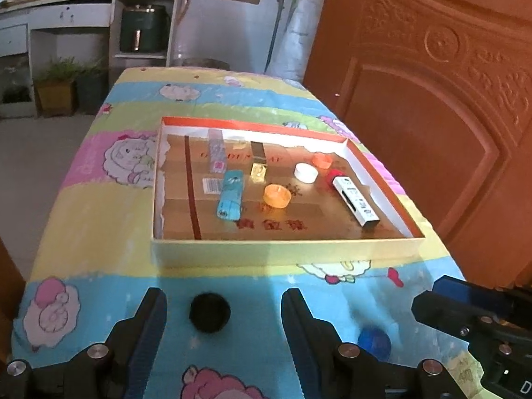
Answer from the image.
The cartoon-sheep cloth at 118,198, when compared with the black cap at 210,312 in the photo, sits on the left.
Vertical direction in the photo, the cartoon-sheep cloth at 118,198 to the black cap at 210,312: down.
